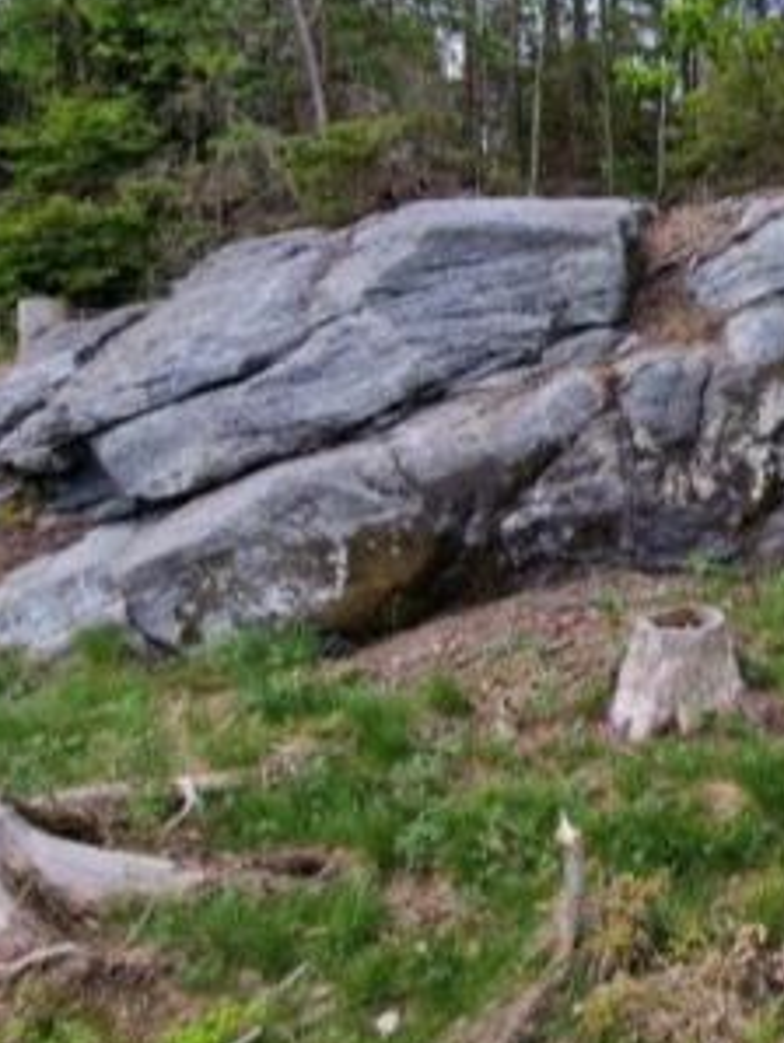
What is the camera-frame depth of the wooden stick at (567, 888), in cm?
318.6
